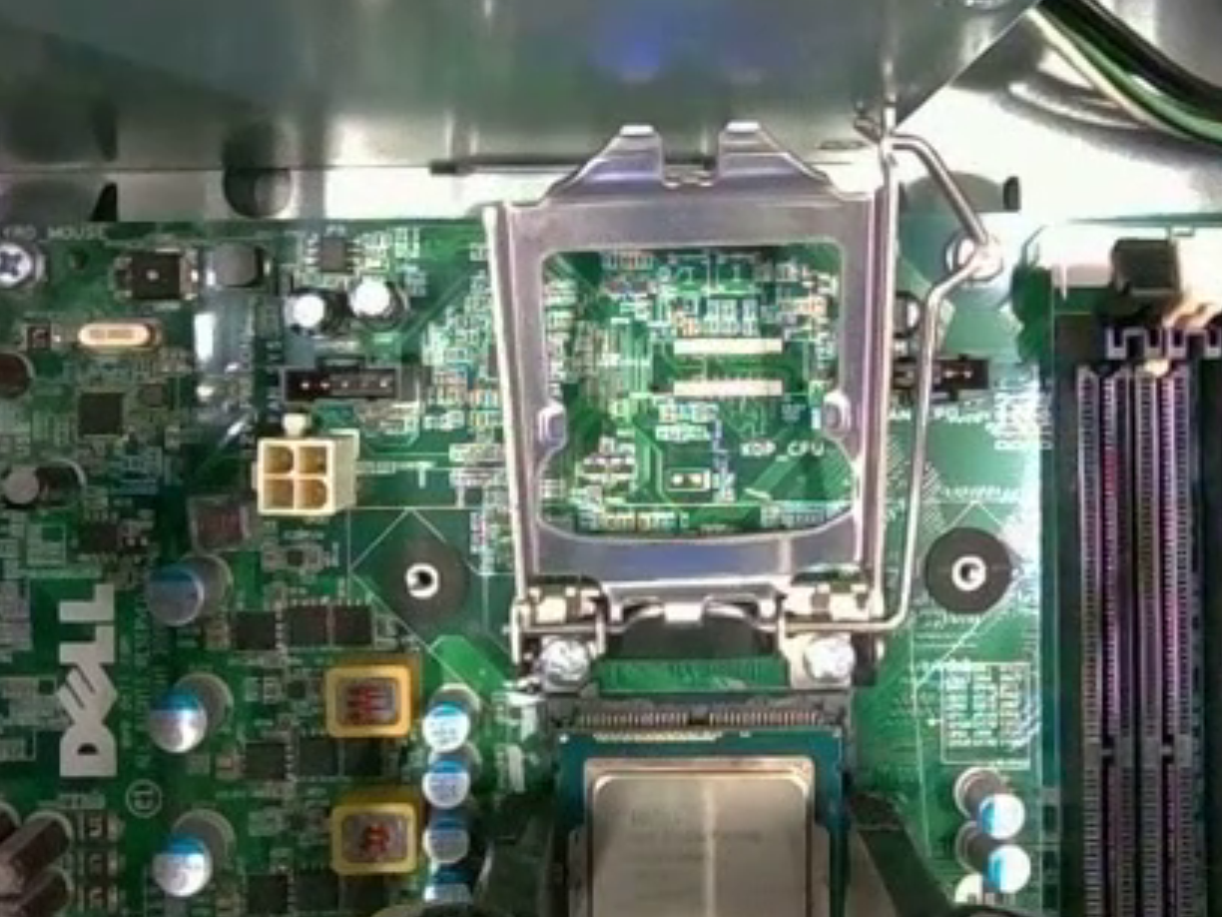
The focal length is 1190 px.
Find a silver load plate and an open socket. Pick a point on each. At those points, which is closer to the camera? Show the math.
Silver load plate: at (690, 196), depth ≈ 13.9 cm
Open socket: at (702, 714), depth ≈ 15.9 cm
Depths: 13.9 < 15.9
Closer: silver load plate
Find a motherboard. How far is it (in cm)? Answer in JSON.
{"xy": [127, 534], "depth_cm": 16.3}
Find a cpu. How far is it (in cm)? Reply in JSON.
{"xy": [702, 879], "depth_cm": 15.3}
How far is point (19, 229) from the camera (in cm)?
16.4
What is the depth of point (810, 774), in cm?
15.5
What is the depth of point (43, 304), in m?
0.163
